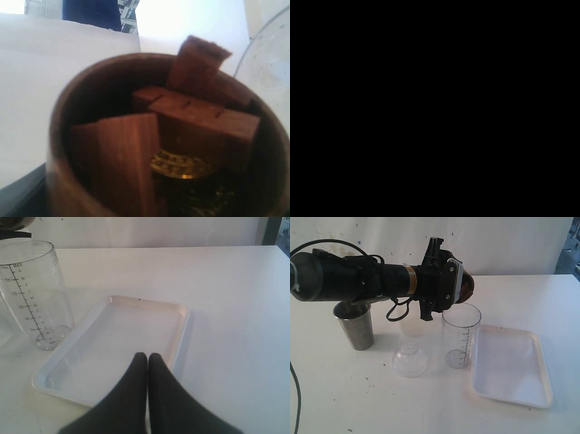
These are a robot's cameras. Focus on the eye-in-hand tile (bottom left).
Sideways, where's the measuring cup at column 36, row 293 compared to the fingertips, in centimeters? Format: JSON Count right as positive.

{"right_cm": -13.4}

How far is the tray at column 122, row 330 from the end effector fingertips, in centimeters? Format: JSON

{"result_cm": 24.8}

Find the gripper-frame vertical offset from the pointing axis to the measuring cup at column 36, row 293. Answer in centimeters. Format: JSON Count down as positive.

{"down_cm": -0.2}

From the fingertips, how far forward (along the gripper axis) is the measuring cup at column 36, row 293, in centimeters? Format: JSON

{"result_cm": 17.4}

